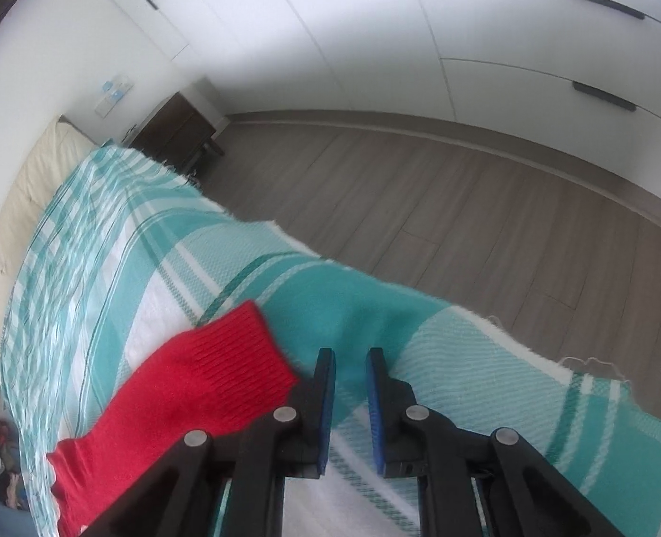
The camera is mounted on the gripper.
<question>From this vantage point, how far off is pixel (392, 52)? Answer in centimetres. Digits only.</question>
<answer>60.2</answer>
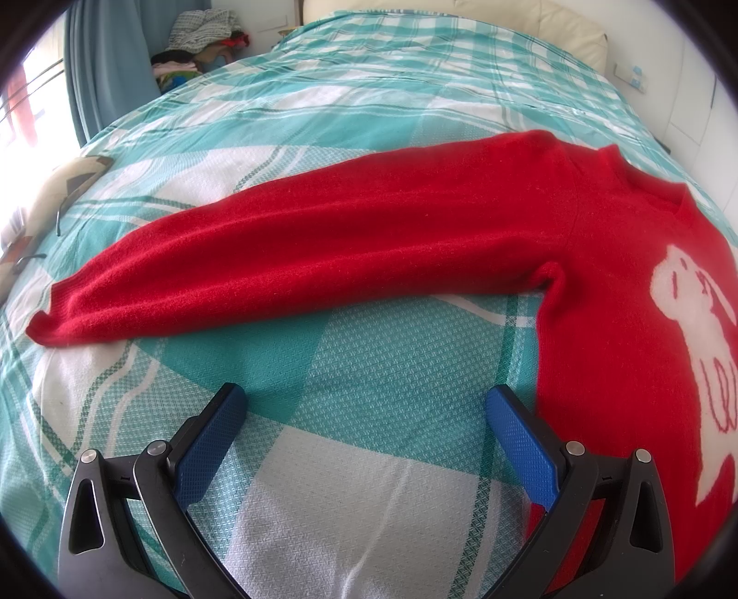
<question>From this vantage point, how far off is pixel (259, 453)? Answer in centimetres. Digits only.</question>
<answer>8.1</answer>
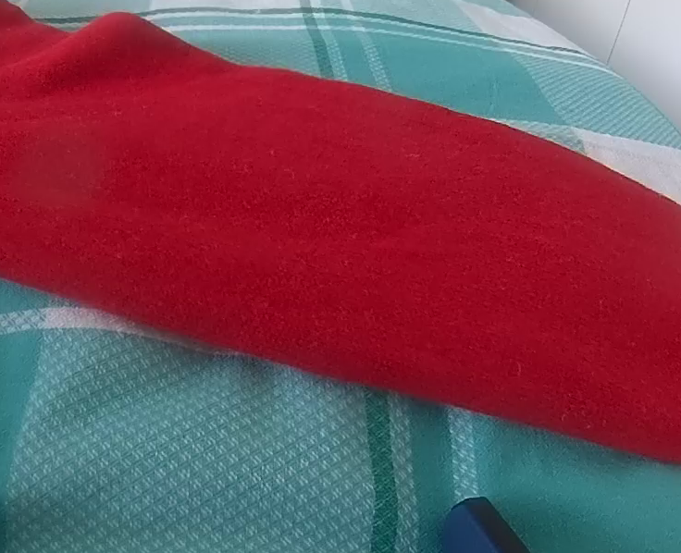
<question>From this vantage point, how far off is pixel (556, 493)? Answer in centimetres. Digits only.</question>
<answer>11.5</answer>
